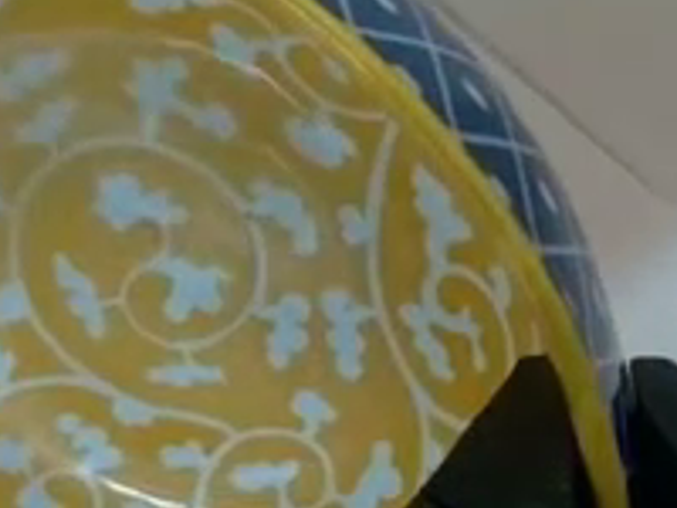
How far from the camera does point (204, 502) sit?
0.493 feet

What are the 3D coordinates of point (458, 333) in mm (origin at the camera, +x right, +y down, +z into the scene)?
(15, 9, 130)

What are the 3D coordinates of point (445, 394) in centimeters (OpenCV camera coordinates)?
(1.3, 1.7, 13.4)

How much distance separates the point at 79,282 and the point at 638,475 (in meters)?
0.09

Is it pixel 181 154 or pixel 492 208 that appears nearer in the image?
pixel 492 208

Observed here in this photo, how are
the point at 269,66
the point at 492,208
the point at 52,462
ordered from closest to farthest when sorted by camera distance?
the point at 492,208, the point at 269,66, the point at 52,462

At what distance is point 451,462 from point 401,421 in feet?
0.19

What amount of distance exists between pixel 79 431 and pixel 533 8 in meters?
0.16

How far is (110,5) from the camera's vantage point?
0.12 metres

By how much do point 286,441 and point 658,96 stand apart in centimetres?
14.8

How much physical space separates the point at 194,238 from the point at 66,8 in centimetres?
3.3

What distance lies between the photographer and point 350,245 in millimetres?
135

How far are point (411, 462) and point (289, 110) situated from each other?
0.05 metres

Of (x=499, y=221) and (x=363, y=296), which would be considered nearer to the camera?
(x=499, y=221)

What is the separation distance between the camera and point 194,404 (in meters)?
0.15

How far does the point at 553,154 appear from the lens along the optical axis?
0.27m

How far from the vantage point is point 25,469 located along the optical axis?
6.05 inches

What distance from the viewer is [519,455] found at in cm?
8.1

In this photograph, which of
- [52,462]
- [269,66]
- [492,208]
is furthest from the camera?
[52,462]

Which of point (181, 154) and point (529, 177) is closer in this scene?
point (529, 177)

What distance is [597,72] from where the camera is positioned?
0.26m

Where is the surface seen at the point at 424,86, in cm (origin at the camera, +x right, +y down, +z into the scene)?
(0.7, -1.3, 8.4)

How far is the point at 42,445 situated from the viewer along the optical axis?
15.4cm
